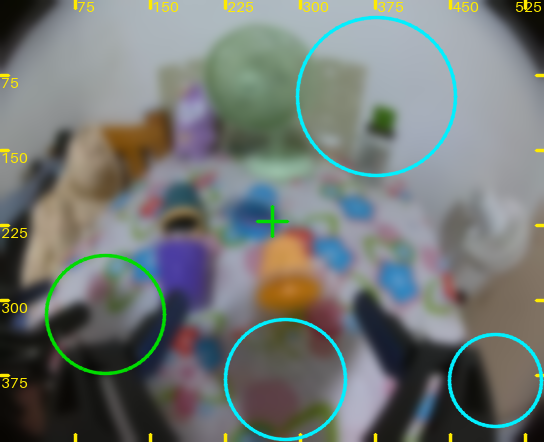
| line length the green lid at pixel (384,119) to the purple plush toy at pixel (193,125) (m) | 0.457 |
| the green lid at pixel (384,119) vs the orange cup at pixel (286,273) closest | orange cup |
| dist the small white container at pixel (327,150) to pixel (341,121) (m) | 0.109 |
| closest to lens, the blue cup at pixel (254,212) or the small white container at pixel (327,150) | blue cup |
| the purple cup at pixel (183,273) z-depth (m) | 0.203 |
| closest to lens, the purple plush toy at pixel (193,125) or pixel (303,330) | pixel (303,330) |
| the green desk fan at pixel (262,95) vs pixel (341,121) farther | pixel (341,121) |
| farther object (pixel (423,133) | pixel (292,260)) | pixel (423,133) |
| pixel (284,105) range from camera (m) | 0.326 |
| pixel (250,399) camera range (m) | 0.151 |
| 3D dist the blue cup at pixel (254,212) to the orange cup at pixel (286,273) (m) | 0.179 |
